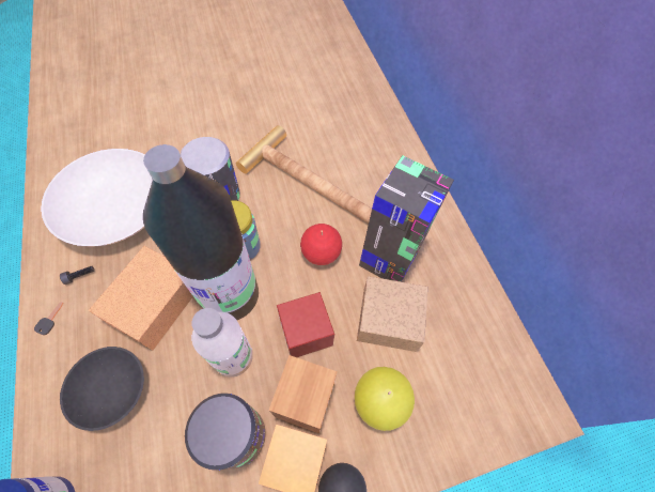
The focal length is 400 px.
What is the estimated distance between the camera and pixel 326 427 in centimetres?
52.8

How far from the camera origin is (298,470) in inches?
17.74

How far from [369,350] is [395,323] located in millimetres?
65

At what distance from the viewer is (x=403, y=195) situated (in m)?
0.470

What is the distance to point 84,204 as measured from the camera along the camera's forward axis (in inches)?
26.54

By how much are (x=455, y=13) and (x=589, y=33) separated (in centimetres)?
29.8

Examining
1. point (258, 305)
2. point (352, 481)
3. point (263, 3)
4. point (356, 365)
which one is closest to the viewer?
point (352, 481)

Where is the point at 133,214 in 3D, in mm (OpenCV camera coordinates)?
(-323, -52, 669)

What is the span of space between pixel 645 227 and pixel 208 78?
791 millimetres

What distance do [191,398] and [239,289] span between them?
0.541ft

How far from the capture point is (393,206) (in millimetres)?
468

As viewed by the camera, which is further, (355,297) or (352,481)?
(355,297)

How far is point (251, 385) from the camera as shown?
550 millimetres

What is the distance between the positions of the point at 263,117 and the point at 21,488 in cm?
65.1

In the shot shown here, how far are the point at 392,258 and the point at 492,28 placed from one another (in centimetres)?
40.7

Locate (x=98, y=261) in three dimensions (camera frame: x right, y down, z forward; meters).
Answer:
(-0.358, 0.025, 0.631)

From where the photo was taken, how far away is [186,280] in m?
0.467

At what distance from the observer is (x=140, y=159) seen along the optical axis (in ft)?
2.256

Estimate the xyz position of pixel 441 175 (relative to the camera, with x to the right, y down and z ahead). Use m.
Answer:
(0.139, -0.085, 0.486)

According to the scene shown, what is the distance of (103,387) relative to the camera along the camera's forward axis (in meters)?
0.540

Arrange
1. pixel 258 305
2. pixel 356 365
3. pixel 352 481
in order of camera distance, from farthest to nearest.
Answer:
pixel 258 305 → pixel 356 365 → pixel 352 481

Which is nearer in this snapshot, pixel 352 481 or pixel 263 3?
pixel 352 481

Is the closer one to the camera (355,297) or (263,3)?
(355,297)
